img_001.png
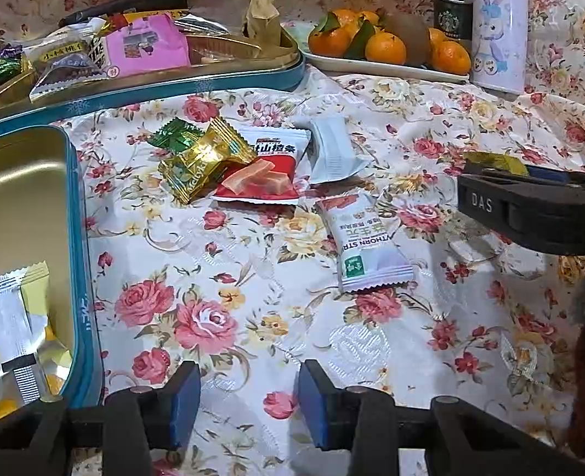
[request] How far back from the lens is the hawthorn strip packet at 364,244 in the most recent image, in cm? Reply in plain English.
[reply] Estimated at 20.2 centimetres.
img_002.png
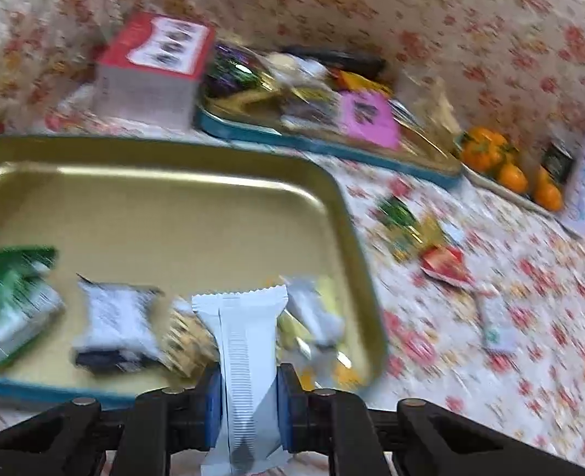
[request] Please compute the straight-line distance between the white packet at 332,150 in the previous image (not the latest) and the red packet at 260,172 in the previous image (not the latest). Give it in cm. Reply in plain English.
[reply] Roughly 4.4 centimetres in a straight line.
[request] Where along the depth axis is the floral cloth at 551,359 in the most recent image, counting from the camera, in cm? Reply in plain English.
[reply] It's about 31.7 centimetres away.
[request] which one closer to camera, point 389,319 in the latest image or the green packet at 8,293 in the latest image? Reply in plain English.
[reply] The green packet at 8,293 in the latest image is nearer the lens.
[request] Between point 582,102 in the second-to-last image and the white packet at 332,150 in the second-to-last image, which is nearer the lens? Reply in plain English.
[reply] The white packet at 332,150 in the second-to-last image is closer.
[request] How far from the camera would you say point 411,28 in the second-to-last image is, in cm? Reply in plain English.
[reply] Depth: 36.8 centimetres.
